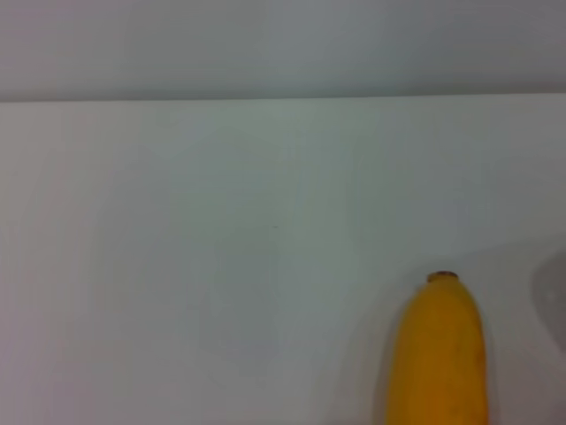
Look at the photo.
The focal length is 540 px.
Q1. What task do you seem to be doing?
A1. I seem to be approaching a yellow fruit that looks like a banana, perhaps to pick it up.

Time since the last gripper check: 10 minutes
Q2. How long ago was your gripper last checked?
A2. My gripper was last checked 10 minutes ago.

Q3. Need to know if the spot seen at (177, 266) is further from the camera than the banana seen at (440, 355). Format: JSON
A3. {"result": true}

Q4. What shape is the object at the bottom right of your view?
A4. It is elongated and rounded, narrowing toward a blunt tip.

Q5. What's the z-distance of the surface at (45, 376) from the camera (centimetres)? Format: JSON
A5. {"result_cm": 26.8}

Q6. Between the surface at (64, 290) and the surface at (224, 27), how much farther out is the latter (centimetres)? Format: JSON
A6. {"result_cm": 7.4}

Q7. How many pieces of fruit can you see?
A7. Just one.

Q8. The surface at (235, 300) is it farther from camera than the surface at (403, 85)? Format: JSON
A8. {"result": false}

